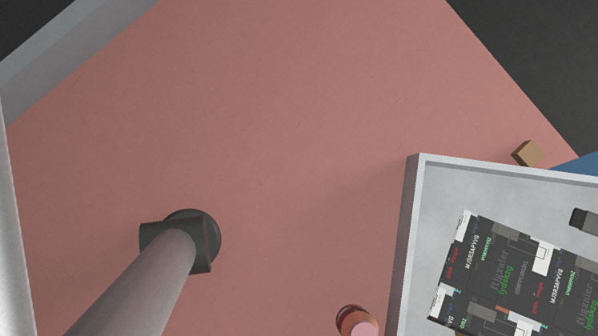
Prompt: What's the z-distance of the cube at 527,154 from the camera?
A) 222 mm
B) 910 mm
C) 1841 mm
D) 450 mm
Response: B

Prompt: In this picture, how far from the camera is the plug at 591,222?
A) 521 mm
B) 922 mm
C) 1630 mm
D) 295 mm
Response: B

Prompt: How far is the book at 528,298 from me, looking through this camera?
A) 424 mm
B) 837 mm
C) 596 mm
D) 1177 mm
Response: B

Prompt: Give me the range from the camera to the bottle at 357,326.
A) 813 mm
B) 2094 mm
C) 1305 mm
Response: A

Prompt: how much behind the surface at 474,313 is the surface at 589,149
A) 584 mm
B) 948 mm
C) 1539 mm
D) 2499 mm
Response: B

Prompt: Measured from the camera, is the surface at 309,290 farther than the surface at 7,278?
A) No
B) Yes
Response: B

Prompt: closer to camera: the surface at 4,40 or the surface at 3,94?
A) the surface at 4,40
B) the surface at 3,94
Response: B

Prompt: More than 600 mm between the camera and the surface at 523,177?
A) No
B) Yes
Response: B

